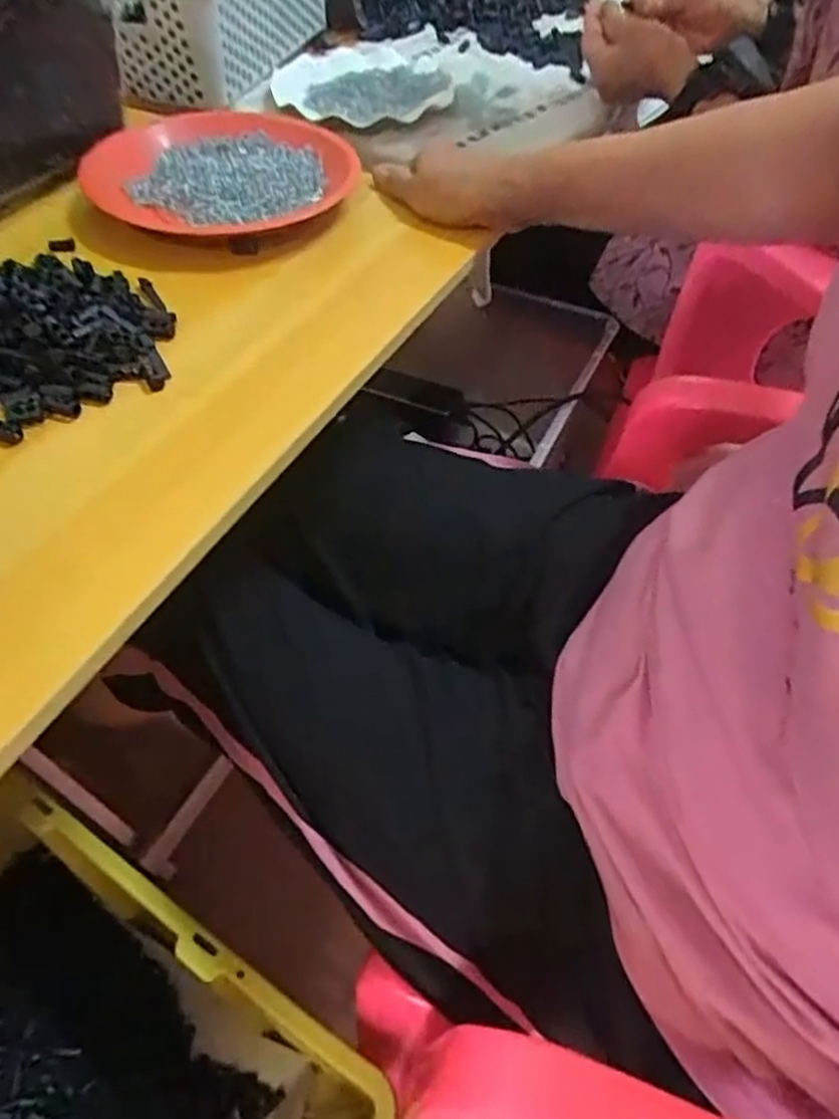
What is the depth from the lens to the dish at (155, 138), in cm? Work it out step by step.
Opposite edges: (77, 174), (361, 174)
Real size across the line of sight ≈ 22.0 cm
Size in pixels = 361 − 77 = 284 px
Focal length ≈ 740 px
Distance from the camera = focal length × real size / size in pixels = 740 × 22.0 / 284 = 57.3 cm
